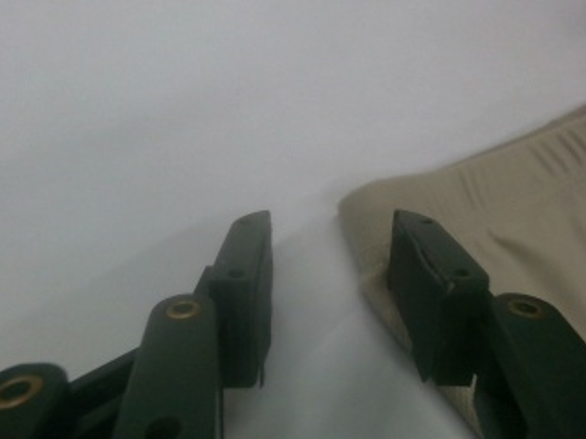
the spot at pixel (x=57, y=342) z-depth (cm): 9.5
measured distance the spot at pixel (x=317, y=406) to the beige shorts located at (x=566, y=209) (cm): 12.5
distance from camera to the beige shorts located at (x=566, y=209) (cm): 15.4
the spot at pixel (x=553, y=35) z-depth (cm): 23.7
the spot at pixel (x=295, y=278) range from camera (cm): 11.7
